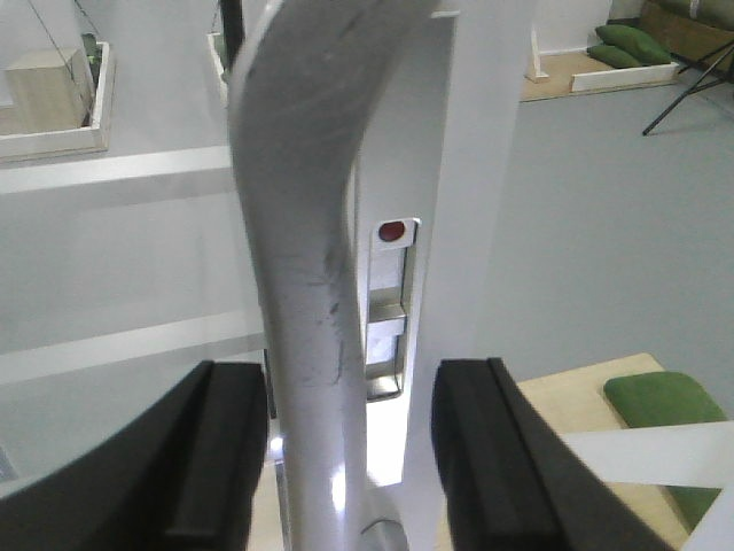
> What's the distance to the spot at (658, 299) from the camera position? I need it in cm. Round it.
162
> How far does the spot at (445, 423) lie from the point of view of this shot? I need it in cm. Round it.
10
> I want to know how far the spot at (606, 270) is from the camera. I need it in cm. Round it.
173
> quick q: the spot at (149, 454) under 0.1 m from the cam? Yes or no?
yes
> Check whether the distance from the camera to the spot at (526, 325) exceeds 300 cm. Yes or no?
no
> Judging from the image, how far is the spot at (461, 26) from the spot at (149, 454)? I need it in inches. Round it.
6
